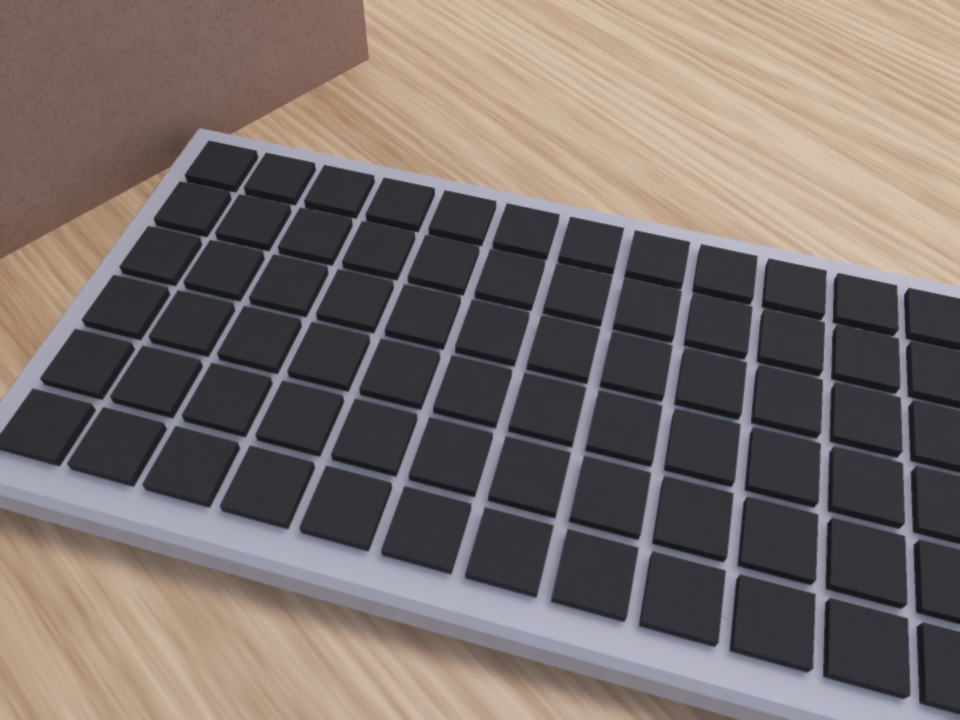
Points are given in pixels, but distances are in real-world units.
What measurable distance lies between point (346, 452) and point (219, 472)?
0.03 m

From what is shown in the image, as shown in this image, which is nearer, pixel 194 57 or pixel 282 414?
pixel 282 414

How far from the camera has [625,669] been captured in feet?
0.55

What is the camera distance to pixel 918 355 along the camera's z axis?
209 millimetres

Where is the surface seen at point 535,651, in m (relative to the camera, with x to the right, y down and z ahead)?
(0.012, 0.062, 0.172)

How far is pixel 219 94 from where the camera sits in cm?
26.4

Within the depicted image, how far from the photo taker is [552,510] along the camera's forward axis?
0.597ft

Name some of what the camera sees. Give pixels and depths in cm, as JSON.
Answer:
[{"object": "keyboard", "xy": [519, 430], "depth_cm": 19.5}]

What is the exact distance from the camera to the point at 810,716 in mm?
162

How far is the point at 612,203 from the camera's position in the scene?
26.3 cm

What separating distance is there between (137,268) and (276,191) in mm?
45

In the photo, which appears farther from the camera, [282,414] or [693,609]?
[282,414]

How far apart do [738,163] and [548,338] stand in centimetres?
11.4

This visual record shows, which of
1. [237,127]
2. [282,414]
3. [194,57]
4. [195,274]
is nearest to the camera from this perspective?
[282,414]

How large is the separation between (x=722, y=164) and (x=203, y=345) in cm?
17.9

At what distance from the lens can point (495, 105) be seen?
0.29 meters

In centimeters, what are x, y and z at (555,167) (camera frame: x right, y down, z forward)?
(2.5, -6.5, 27.2)

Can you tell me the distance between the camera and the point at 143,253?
0.732 ft
